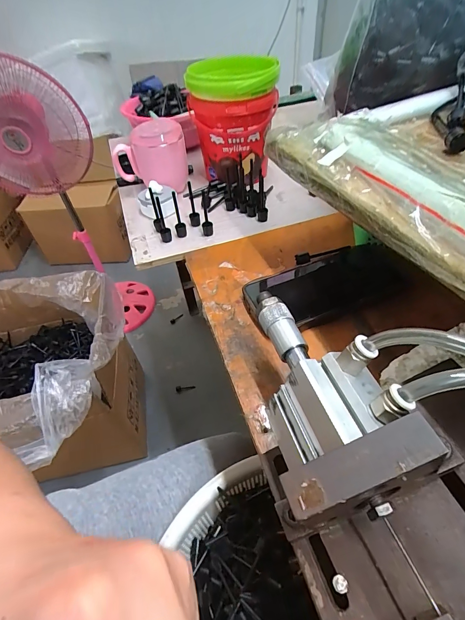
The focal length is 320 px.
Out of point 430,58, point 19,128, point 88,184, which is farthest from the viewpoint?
point 88,184

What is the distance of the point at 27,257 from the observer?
1694 mm

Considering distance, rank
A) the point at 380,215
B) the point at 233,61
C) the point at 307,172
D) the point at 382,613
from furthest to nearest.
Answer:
1. the point at 233,61
2. the point at 307,172
3. the point at 380,215
4. the point at 382,613

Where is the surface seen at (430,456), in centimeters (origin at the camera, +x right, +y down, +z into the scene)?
(8.2, 6.0, 13.4)

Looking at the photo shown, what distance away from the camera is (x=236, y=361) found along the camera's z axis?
0.30m

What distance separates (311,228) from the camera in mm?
435

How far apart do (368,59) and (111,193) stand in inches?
54.84

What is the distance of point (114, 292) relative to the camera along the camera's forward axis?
808 mm

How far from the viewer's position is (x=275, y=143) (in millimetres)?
319

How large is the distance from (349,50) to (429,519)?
44.9 cm

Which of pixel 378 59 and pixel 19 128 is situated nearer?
pixel 378 59

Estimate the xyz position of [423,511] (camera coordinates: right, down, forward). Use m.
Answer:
(0.105, 0.111, 0.178)

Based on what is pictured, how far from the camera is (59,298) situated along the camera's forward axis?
0.81 metres

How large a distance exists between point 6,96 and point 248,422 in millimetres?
1008

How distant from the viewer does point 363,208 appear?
0.23 m

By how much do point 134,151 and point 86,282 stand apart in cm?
43.0

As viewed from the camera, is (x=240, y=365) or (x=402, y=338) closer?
(x=402, y=338)

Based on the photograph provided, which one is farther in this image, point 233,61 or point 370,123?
point 233,61

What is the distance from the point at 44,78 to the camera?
0.74 meters

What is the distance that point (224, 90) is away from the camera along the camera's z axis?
1.395 ft

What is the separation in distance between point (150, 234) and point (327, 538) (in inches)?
15.84

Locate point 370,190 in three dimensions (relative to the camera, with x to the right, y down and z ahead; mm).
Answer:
(98, -85, 231)

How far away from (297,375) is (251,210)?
0.34 metres
